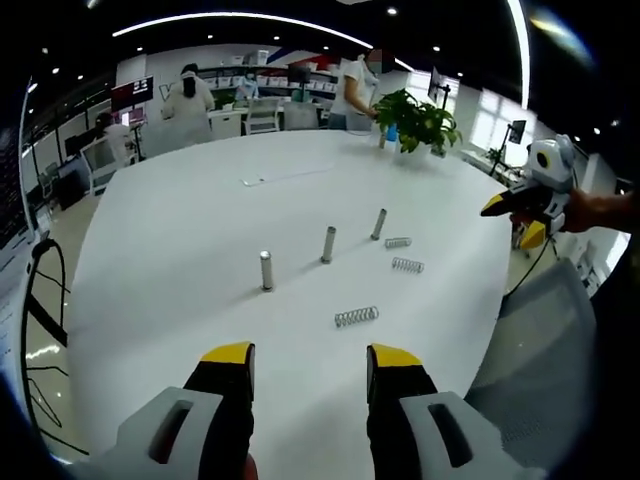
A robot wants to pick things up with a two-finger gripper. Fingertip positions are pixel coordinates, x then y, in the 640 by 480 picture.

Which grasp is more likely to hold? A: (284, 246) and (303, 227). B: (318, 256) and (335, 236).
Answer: B

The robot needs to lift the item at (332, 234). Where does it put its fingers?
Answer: [[320, 235], [338, 259]]

